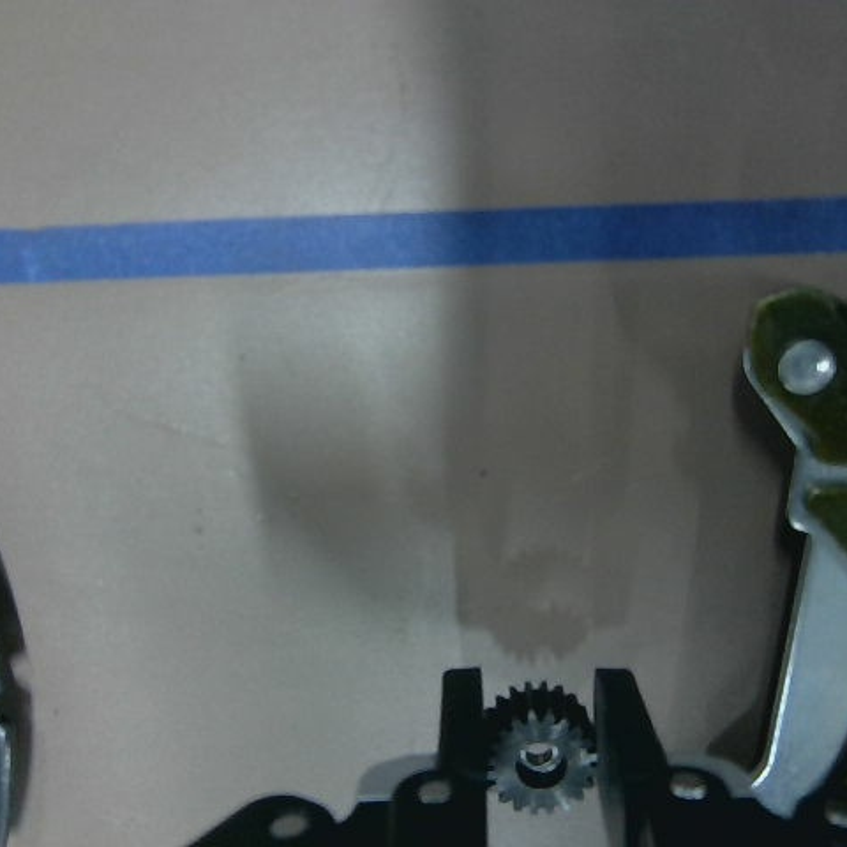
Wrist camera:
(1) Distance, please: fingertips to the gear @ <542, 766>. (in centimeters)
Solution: Around 0.9 cm, I'd say.
